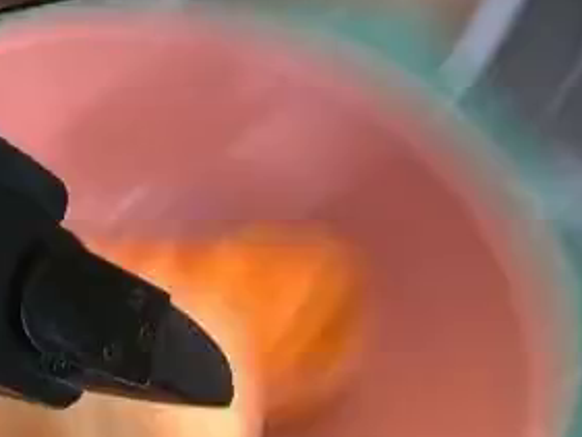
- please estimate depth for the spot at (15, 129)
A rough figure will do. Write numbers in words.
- two hundred fifty-seven millimetres
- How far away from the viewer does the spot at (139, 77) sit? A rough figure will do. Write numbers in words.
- two hundred eighty-two millimetres
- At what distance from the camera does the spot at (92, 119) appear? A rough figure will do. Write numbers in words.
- two hundred seventy-seven millimetres
